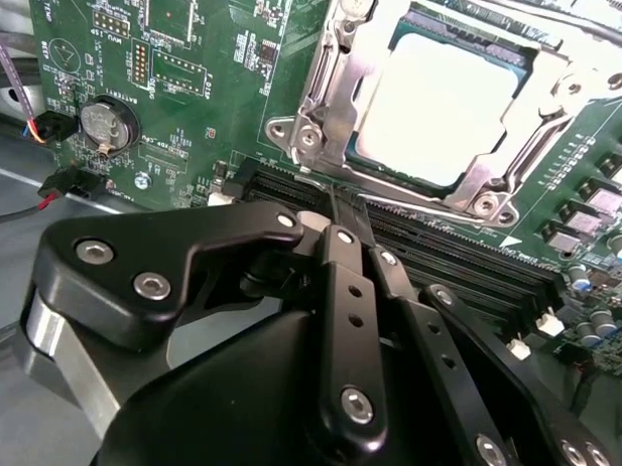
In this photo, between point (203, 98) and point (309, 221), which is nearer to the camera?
point (309, 221)

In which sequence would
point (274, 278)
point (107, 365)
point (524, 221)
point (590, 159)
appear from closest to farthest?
point (107, 365) → point (274, 278) → point (590, 159) → point (524, 221)

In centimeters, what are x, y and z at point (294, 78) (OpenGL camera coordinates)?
(-0.6, 5.4, -13.7)

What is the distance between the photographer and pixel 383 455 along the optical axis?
6.5 cm

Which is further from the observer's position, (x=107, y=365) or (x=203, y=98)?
(x=203, y=98)

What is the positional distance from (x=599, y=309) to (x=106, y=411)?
19.6 centimetres

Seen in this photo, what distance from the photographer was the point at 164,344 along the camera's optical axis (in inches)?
2.92

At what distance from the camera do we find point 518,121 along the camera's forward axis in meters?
0.126

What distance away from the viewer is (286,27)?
128 millimetres

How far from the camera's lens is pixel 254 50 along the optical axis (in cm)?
13.4

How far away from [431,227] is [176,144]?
110 millimetres

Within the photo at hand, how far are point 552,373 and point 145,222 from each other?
200 mm

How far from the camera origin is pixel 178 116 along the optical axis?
0.155 meters

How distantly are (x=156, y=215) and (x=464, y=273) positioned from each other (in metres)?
0.132

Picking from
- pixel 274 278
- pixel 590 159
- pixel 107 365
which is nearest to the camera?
pixel 107 365

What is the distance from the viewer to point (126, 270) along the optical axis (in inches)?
2.86

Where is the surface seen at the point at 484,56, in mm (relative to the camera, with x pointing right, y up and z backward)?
(51, 52, -116)

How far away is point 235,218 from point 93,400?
0.051 metres

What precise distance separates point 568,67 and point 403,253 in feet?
0.288

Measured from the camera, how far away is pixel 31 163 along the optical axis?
0.618ft

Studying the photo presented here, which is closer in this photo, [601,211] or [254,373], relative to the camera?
[254,373]

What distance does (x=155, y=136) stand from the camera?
0.163 meters

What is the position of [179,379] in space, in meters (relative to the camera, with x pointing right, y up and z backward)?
(-0.021, -0.023, -0.063)
